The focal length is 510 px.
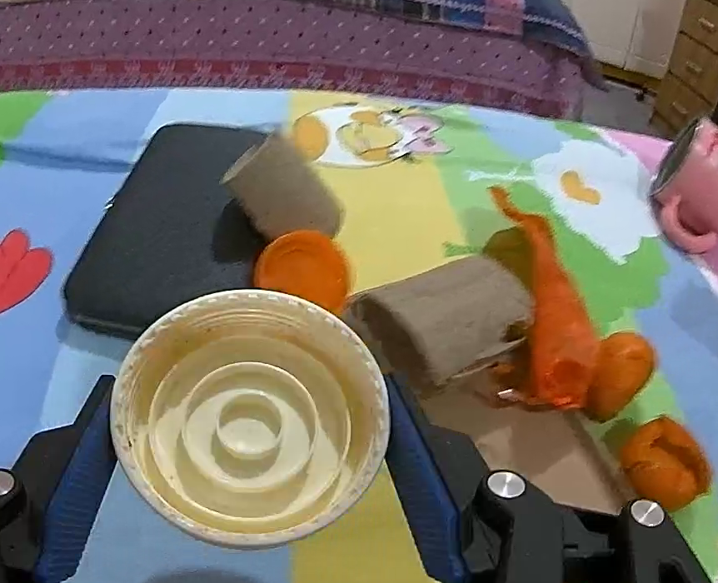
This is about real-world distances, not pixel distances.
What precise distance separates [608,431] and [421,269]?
0.121 metres

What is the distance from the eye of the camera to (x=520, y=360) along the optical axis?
0.598 feet

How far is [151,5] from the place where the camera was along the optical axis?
32.67 inches

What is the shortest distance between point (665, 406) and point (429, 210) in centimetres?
17.0

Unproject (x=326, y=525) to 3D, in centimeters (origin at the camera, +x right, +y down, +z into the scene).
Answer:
(-0.5, 4.7, 9.7)

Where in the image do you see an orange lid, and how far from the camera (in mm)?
(303, 266), 213 mm

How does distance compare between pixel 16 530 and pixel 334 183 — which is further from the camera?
pixel 334 183

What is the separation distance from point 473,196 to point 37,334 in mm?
253

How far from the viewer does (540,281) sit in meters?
0.197

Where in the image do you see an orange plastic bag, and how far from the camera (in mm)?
(553,311), 191 mm

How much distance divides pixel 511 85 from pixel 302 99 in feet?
2.626

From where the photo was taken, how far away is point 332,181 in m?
0.296

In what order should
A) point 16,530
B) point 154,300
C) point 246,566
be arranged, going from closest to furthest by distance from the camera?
1. point 16,530
2. point 246,566
3. point 154,300

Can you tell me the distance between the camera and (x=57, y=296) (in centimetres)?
20.3

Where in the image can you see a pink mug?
(707, 186)

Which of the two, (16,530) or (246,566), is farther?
(246,566)

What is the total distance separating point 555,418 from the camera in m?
0.201

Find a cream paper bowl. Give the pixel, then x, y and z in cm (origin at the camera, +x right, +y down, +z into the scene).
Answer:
[249, 420], at (-2.4, 2.9, 11.0)

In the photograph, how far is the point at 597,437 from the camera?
0.649ft

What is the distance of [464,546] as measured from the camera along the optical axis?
0.233ft

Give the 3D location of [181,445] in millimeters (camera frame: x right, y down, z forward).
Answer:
(-37, 34, 102)
